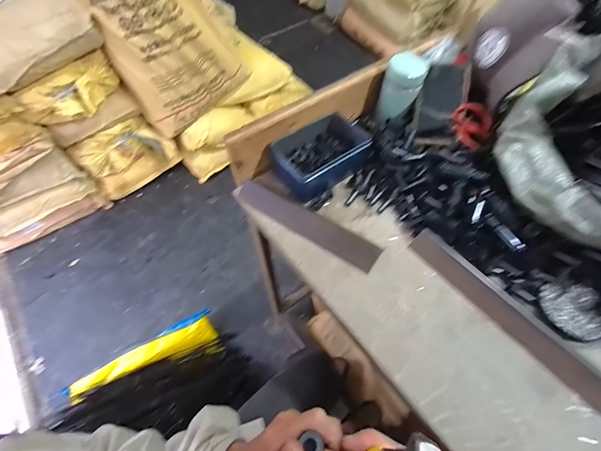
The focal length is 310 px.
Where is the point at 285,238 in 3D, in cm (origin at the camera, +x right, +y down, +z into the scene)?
(-2.2, 2.0, 47.8)

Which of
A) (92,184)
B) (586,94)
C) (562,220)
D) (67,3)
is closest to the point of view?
(562,220)

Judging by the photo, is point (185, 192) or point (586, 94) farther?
point (185, 192)

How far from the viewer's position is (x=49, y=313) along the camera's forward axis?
128.7 cm

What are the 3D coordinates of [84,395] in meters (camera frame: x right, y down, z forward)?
(-0.742, 0.585, 1.071)

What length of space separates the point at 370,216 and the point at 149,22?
44.91 inches

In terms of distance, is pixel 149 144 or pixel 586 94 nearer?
pixel 586 94

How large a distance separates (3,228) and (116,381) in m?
0.841

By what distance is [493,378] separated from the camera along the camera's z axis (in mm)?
371

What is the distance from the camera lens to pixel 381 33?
232.7cm

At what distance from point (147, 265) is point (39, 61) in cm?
82.2

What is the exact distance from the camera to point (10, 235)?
138.0cm

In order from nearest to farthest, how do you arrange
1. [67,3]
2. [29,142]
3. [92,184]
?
[67,3] → [29,142] → [92,184]

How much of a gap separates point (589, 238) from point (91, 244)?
1706 millimetres

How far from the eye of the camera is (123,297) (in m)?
1.283

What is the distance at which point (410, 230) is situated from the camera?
0.487 meters

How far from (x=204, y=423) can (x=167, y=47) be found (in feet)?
4.302

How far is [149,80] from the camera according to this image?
4.151 ft

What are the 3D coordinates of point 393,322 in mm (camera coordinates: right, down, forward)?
(122, 128, 409)

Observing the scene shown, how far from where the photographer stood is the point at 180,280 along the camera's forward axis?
1.316 meters

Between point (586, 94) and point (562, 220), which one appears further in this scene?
point (586, 94)

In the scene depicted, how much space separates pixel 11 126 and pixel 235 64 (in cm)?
89.9

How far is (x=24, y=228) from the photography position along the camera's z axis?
54.36 inches
